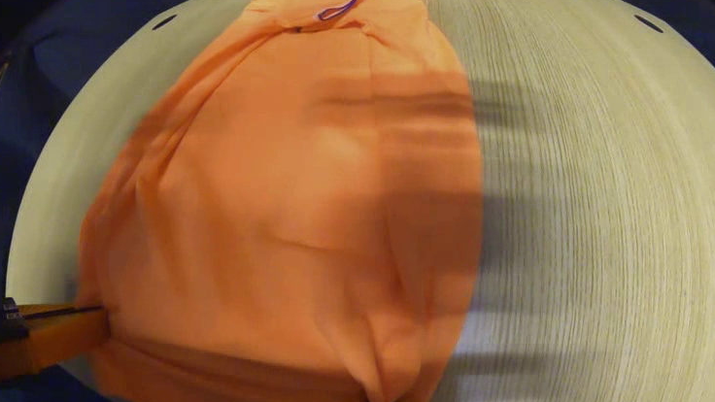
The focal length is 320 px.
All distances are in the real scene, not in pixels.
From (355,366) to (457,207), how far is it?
0.335 feet

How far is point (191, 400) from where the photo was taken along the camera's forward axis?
142mm

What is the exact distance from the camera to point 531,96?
0.175 meters

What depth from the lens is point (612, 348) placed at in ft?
0.350

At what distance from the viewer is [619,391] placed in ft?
0.307

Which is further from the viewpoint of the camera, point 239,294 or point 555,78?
point 555,78

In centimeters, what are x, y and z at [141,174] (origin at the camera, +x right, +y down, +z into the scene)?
(-17.3, -3.5, 20.8)

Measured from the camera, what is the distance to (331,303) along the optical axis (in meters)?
0.145

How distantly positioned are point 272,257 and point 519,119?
17.2 cm

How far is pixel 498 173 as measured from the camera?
6.27 inches

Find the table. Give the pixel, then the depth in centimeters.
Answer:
(627, 229), 12.9 centimeters

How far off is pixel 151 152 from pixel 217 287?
14.8 centimetres

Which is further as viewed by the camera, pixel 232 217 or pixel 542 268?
pixel 232 217

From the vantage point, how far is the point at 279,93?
20.6 cm

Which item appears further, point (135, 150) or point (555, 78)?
point (135, 150)

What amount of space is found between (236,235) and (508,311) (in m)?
0.156

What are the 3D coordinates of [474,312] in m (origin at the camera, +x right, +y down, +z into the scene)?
(0.057, 0.059, 0.135)

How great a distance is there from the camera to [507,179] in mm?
157
